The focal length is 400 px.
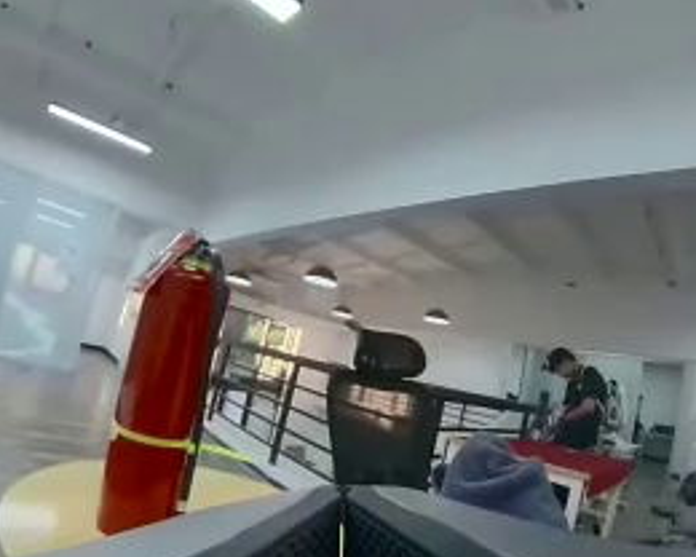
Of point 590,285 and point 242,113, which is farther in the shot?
point 590,285

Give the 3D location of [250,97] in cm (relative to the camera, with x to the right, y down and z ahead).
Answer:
(-114.2, -213.7, 448.1)

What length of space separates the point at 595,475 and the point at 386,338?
1422mm

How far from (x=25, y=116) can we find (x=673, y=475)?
1096.5cm

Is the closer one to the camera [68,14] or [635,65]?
[635,65]

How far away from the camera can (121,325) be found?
5.382 m

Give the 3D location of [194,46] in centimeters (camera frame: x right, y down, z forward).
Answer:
(-159.7, -243.8, 376.8)

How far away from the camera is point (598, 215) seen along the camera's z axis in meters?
4.607

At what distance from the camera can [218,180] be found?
17.900 feet

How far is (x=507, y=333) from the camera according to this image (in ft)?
19.522

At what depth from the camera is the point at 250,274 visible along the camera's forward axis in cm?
555.9

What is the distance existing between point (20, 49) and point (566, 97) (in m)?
5.712

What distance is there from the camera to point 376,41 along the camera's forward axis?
329.8cm

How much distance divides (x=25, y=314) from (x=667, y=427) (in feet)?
32.072

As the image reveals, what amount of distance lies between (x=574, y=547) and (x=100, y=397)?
4888 millimetres

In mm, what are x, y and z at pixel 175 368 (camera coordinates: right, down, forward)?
(-248, 129, 546)

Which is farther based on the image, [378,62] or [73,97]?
[73,97]

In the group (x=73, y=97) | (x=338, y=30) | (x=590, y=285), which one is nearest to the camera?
(x=338, y=30)

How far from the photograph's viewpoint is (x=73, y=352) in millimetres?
4712

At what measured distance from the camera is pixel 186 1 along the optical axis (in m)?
3.159

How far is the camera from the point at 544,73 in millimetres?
2268

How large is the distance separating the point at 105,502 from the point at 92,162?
576.9 cm

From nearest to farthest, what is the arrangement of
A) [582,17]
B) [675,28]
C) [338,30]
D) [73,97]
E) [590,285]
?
[675,28] < [582,17] < [338,30] < [73,97] < [590,285]
